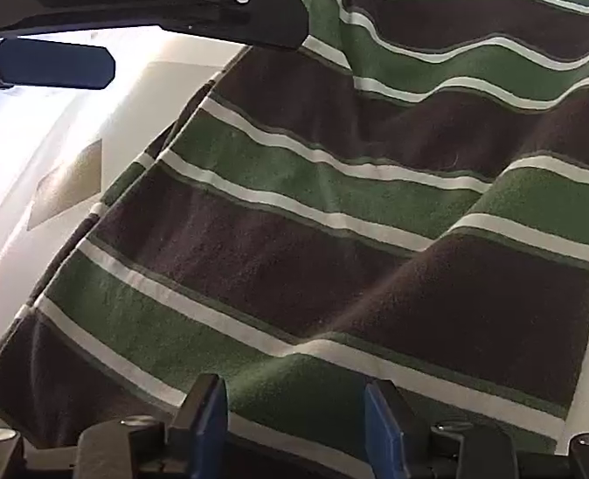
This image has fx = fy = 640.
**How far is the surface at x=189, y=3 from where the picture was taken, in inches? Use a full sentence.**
Seen from the camera, the surface at x=189, y=3 lies at a depth of 5.3 inches.

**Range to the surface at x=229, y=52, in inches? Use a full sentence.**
The depth of the surface at x=229, y=52 is 13.5 inches.

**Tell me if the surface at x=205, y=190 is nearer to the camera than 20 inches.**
Yes.

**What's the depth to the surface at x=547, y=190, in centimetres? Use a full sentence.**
The camera is separated from the surface at x=547, y=190 by 18.9 centimetres.

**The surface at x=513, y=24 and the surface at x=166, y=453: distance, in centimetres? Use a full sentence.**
From the surface at x=513, y=24 to the surface at x=166, y=453 it is 24.0 centimetres.

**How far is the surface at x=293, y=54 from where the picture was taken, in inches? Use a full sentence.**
The z-distance from the camera to the surface at x=293, y=54 is 10.7 inches.

